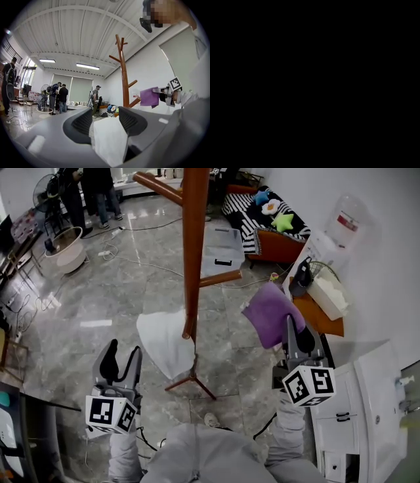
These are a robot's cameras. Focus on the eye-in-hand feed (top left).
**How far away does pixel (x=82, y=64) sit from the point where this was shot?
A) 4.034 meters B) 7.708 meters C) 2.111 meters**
C)

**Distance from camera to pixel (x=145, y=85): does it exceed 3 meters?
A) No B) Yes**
A)

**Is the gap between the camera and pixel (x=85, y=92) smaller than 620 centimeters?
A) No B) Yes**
B)

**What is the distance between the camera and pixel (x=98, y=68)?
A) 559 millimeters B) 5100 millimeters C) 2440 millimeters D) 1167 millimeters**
C)

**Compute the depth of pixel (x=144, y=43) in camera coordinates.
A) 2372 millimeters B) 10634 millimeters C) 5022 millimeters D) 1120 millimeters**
D)

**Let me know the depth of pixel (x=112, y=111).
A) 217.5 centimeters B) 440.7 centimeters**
A)

